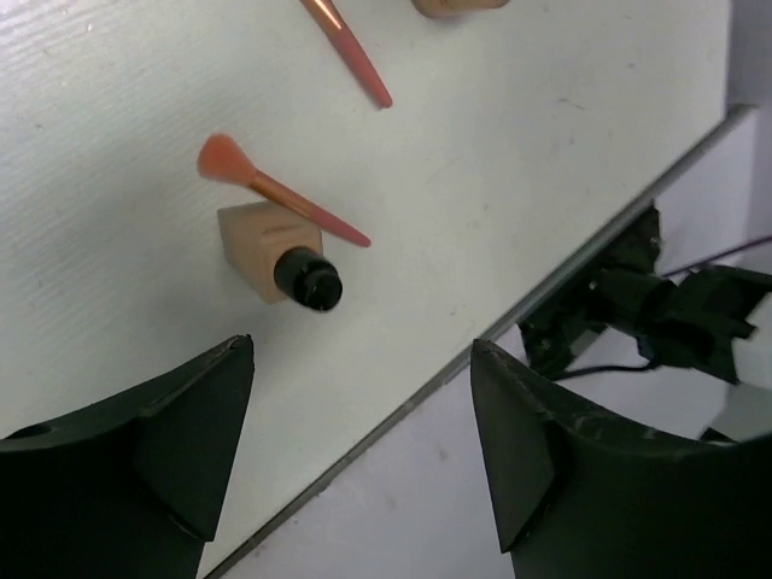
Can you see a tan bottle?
yes
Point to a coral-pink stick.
x=280, y=193
